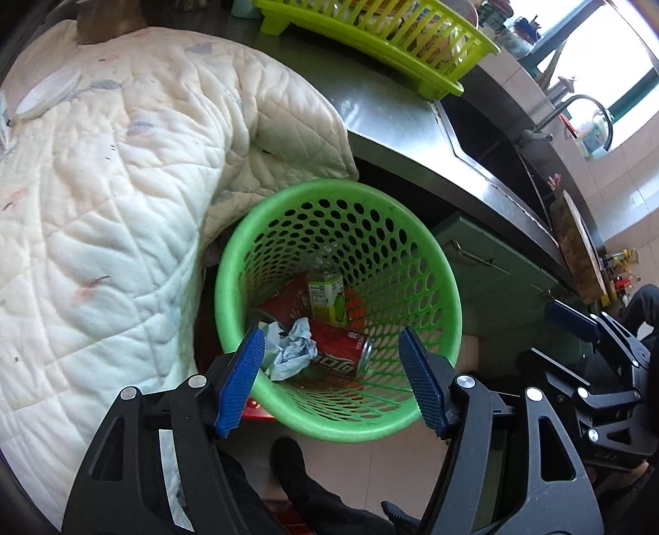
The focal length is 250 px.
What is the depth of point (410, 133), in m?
0.281
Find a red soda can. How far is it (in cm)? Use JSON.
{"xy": [344, 350], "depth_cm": 32.4}
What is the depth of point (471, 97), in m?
0.546
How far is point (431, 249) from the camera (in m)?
0.306
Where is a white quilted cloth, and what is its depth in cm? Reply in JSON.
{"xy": [177, 129], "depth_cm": 13.8}
